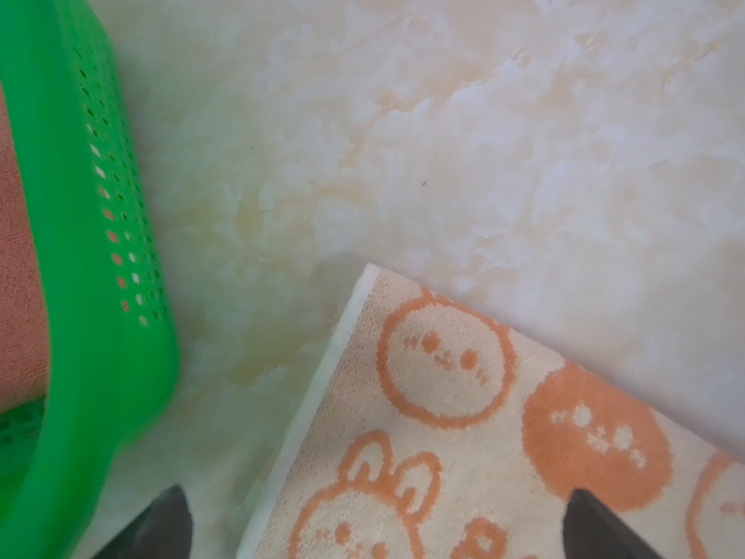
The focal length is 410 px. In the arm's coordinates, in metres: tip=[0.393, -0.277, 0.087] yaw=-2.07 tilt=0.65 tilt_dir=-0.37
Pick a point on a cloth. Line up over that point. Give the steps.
Cloth: pixel (451, 430)
Where the gripper would land: (388, 444)
Error right in the picture ~ 0.026 m
Error up in the picture ~ 0.005 m
Picture right, in the arm's axes = (cos(yaw), sin(yaw)) = (cos(-2.07), sin(-2.07)) = (-0.479, -0.878)
Picture up, in the arm's axes = (-sin(yaw), cos(yaw)) = (0.878, -0.479)
Move = error right * picture right + error up * picture up = 0.026 * (-0.479, -0.878) + 0.005 * (0.878, -0.479) = (-0.008, -0.025) m
Target = tip + move = (0.393, -0.277) + (-0.008, -0.025) = (0.385, -0.302) m
Distance to move = sqrt((-0.008)**2 + (-0.025)**2) = 0.026 m
Lined up before the move (within 0.02 m)? 0.026 >= 0.02, so no
